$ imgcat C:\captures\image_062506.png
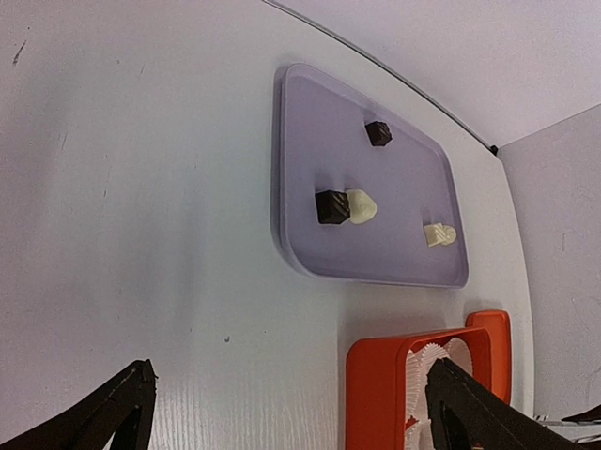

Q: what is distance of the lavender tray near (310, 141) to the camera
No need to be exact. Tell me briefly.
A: About 294 millimetres from the camera.
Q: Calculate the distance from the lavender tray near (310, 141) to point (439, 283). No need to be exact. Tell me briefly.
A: Looks like 234 millimetres.
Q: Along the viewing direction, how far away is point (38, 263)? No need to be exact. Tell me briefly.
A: About 142 millimetres from the camera.
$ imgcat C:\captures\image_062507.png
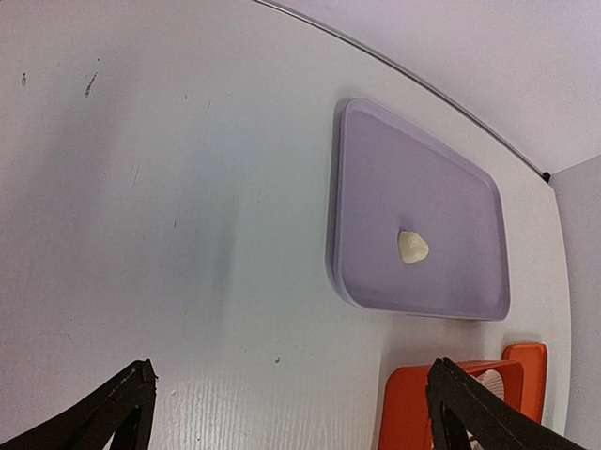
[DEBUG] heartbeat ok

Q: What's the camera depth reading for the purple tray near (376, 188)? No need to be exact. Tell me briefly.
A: 309 millimetres, roughly.
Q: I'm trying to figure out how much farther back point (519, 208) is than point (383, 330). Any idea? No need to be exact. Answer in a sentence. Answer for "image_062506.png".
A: The gap is 419 millimetres.
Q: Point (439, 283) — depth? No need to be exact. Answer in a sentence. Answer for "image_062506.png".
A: It's roughly 361 millimetres from the lens.
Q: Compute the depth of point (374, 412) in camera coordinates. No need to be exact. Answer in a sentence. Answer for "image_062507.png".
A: It's roughly 243 millimetres from the lens.
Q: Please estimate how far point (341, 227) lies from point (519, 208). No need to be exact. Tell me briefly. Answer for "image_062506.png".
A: Just about 701 millimetres.
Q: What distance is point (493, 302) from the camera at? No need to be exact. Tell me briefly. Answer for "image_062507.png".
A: Somewhere near 364 millimetres.
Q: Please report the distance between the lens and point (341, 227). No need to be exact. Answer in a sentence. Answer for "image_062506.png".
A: It's about 286 millimetres away.
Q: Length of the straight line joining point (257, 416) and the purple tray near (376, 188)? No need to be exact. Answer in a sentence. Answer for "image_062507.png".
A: It's about 232 millimetres.
